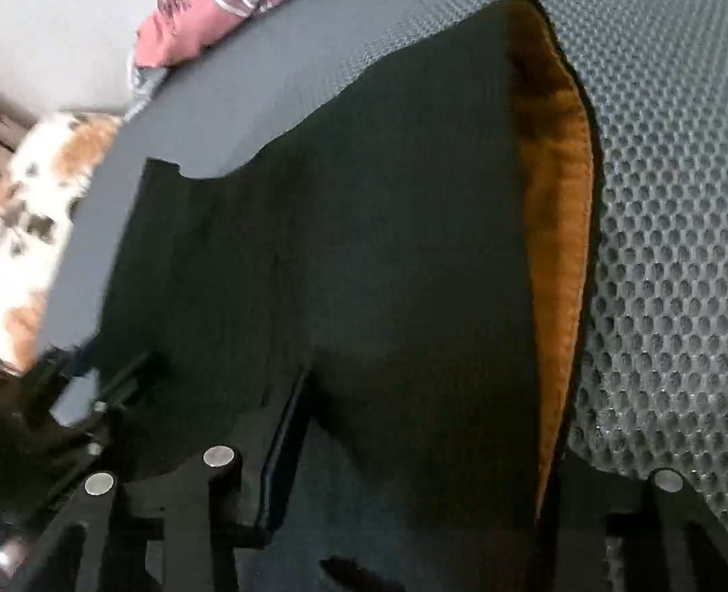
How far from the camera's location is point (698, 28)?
0.403ft

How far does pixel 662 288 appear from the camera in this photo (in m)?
0.121

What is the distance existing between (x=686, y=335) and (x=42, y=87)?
50.76 inches

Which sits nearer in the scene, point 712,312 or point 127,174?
point 712,312

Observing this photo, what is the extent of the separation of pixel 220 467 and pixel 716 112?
21.1 centimetres

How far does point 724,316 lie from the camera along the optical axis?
0.333 feet

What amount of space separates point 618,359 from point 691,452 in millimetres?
45

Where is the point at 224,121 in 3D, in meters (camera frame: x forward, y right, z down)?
(0.371, -0.140, -0.170)

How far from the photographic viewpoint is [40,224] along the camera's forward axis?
2.138ft

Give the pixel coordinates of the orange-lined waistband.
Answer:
[560,189]

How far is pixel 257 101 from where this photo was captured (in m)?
0.345

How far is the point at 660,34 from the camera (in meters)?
0.138

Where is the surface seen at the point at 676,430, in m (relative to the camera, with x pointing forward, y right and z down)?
(0.106, 0.104, 0.048)

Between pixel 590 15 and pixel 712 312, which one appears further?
pixel 590 15

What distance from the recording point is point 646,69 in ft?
0.456

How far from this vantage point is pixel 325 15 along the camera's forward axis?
1.087 ft

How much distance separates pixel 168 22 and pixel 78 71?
0.489m

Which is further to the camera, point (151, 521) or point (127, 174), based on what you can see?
point (127, 174)
